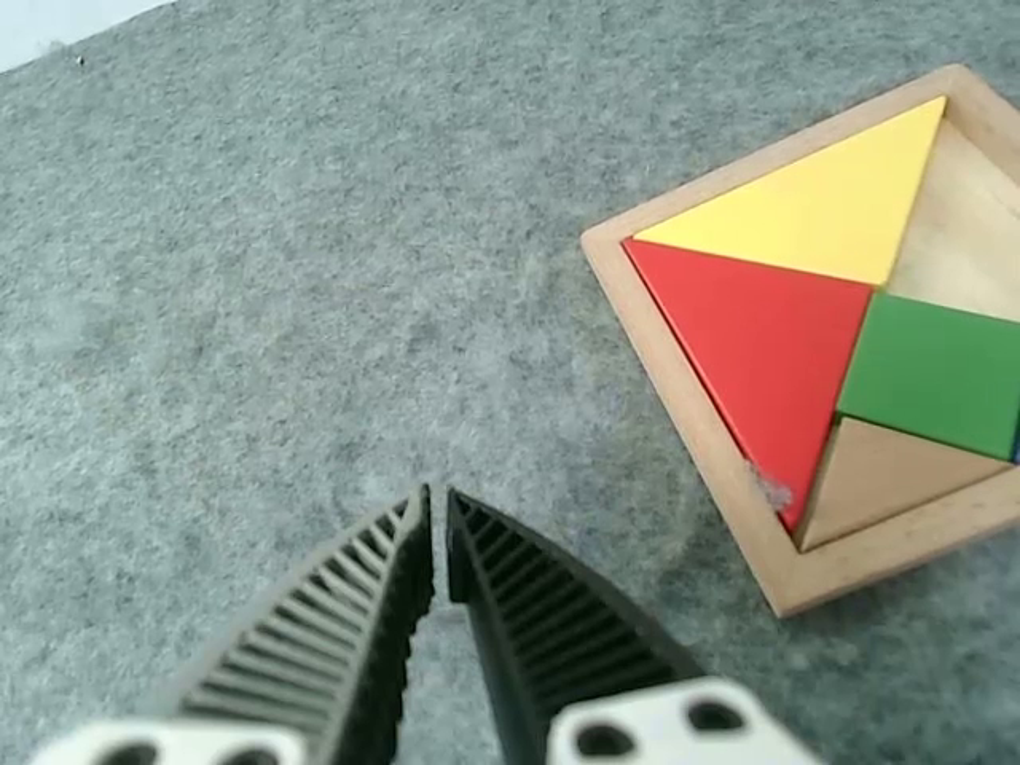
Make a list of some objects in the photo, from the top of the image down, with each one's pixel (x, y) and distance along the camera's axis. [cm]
yellow triangle block: [842, 209], 19.6 cm
wooden puzzle tray: [826, 317], 18.1 cm
red triangle block: [772, 348], 18.1 cm
green square block: [941, 373], 16.6 cm
brown triangle block: [870, 474], 16.1 cm

